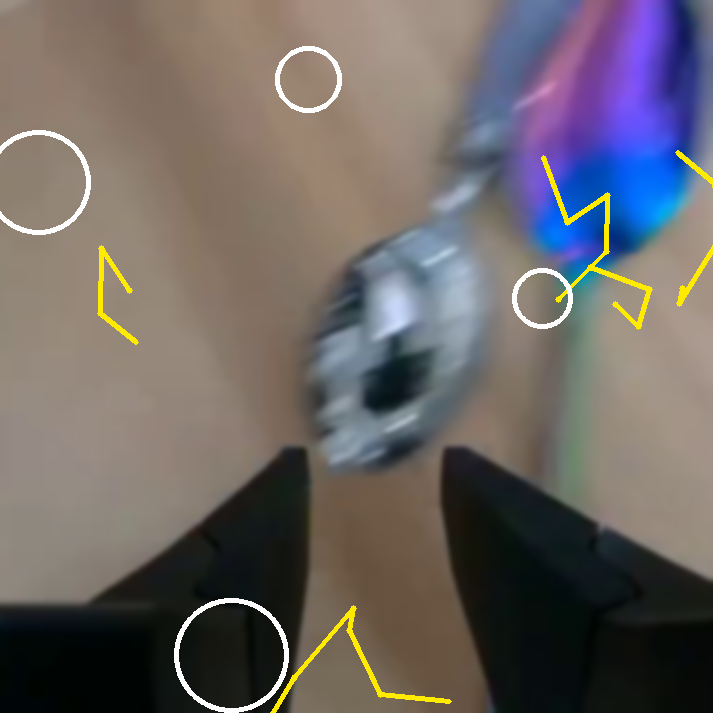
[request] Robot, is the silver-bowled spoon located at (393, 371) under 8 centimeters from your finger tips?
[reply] Yes
